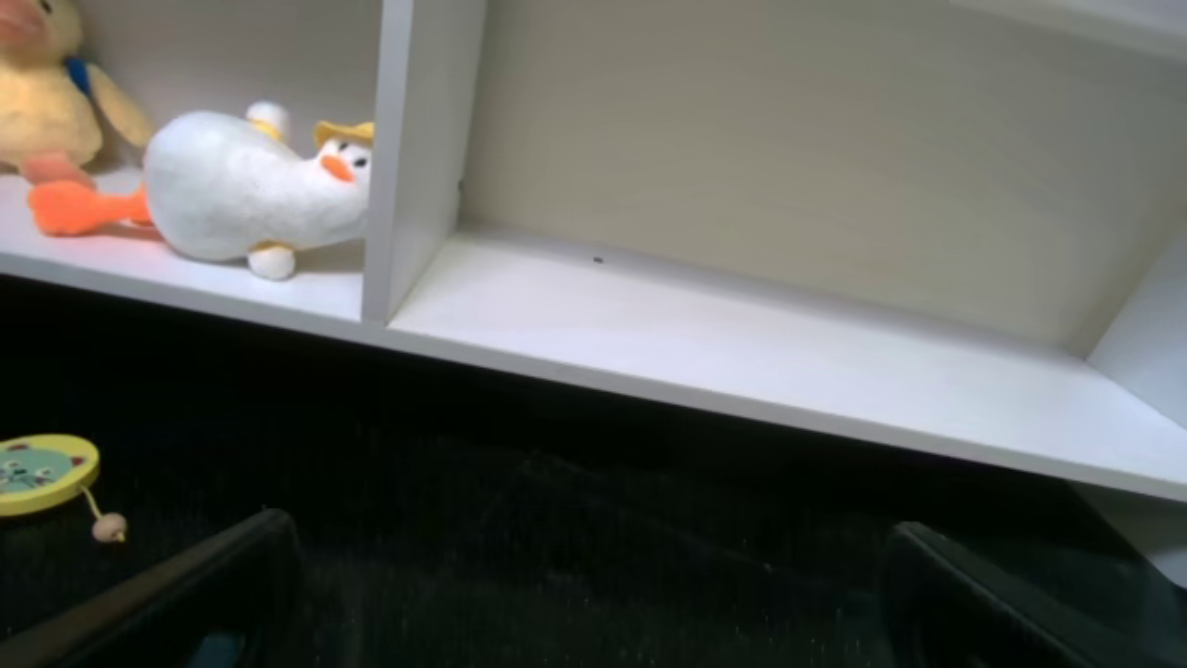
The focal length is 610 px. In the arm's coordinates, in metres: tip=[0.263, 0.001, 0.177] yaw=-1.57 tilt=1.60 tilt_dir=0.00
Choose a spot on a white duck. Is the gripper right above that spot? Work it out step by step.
White duck: at (242, 201)
Spot straight below the gripper: below the image
Gap right in the image ≈ -0.167 m
Gap up in the image ≈ 0.207 m
Image right, in the arm's axes = (cos(yaw), sin(yaw)) = (cos(-1.57), sin(-1.57)) = (0.001, -1.000)
Image up, in the arm's axes = (-sin(yaw), cos(yaw)) = (1.000, 0.001)
Move = gap right × image right + gap up × image up = -0.167 × (0.001, -1.000) + 0.207 × (1.000, 0.001) = (0.207, 0.167) m
Goal = tip + move = (0.263, 0.001) + (0.207, 0.167) = (0.470, 0.168) m
Length of the move = √(0.207² + 0.167²) = 0.266 m
Lined up (within 0.02 m)? 0.266 ≥ 0.02, so no
